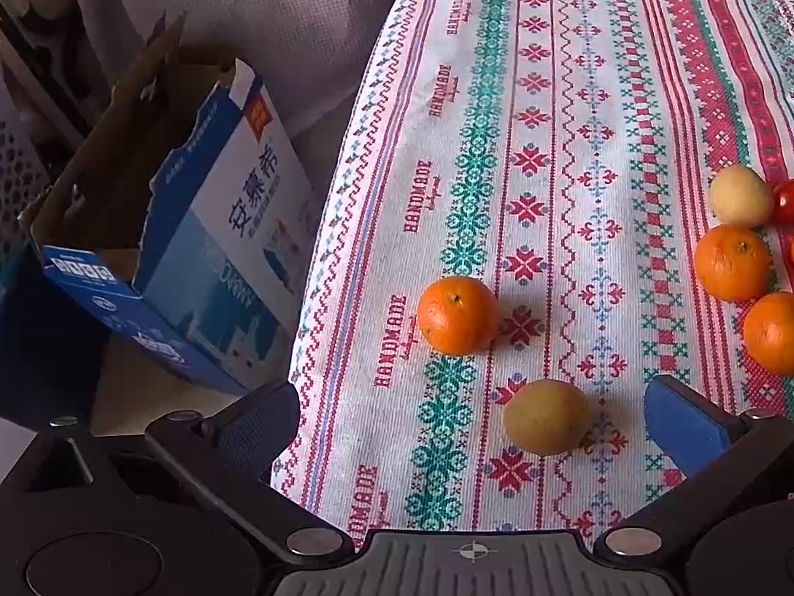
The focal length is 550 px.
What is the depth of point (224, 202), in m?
0.432
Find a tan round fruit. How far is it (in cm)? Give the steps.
Pixel: (549, 415)
Edge pixels: (503, 417), (590, 417)
Apparent size = 590 - 503 = 87 px
Actual size ≈ 2.9 cm
Depth = focal length × actual size / apparent size = 550 × 2.9 / 87 = 18.3 cm
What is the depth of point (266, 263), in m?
0.513
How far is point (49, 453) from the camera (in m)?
0.066
